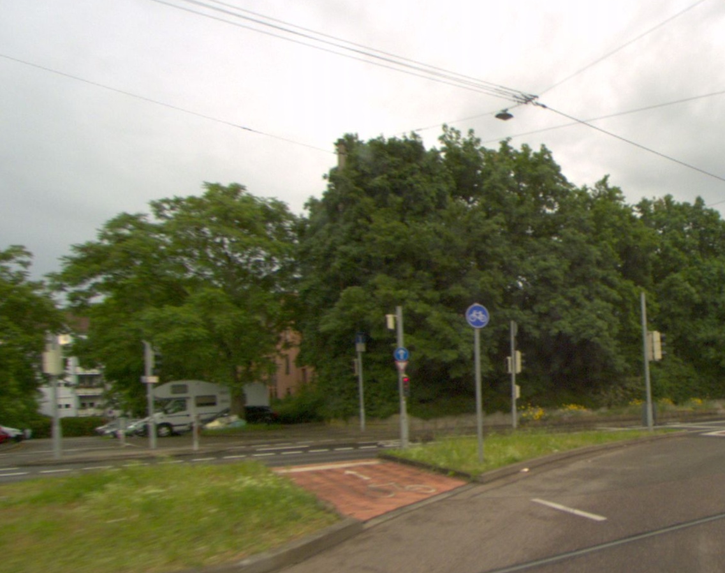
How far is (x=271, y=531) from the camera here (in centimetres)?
636

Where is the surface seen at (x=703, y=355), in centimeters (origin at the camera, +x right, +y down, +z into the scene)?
(2028, 365, 3120)

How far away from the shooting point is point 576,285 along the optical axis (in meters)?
24.1

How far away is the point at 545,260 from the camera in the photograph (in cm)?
2478

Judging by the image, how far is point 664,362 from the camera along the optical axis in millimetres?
28960

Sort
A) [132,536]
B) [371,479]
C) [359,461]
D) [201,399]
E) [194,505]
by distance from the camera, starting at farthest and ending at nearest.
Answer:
1. [201,399]
2. [359,461]
3. [371,479]
4. [194,505]
5. [132,536]

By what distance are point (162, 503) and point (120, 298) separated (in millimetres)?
29188

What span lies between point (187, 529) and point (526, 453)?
23.5 feet

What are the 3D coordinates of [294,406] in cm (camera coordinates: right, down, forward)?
(-405, 761, 3924)

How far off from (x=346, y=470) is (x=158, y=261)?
20743 mm

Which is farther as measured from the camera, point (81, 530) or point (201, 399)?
point (201, 399)

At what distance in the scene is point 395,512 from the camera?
24.8ft

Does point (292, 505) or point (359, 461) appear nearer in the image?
point (292, 505)

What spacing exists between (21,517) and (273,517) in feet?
11.1

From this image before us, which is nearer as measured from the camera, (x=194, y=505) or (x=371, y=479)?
(x=194, y=505)

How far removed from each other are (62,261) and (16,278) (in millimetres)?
16248

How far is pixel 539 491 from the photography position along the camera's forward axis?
8.39 metres

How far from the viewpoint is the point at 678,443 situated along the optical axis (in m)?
12.2

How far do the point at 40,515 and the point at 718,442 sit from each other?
12860 millimetres

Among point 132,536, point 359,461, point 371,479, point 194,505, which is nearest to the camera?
point 132,536

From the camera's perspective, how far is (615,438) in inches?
521

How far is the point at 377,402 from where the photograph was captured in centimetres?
2456

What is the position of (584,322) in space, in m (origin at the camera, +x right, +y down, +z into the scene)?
(9.02, 1.24, 22.90)
